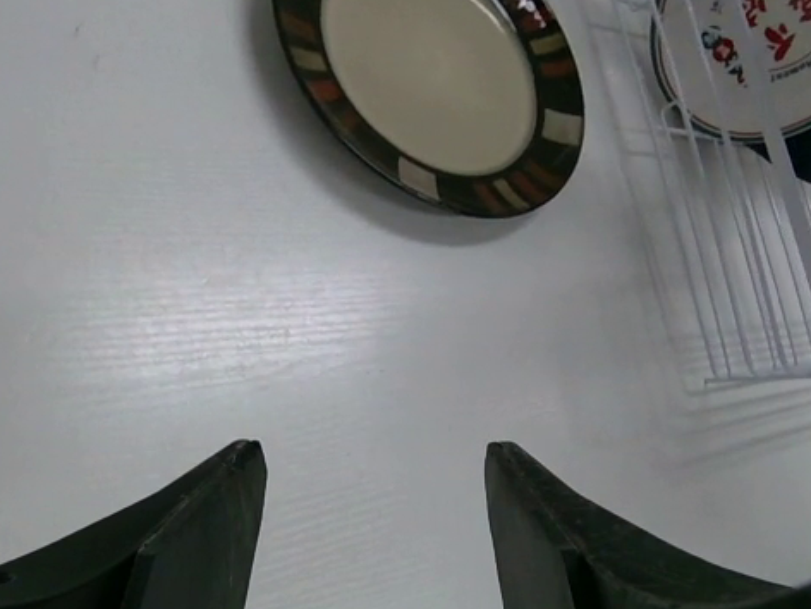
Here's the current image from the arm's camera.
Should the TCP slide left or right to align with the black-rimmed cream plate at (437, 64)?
Right
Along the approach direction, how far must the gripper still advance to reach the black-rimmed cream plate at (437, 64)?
337 millimeters
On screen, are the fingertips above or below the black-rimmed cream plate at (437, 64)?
Below
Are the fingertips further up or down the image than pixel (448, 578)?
Up
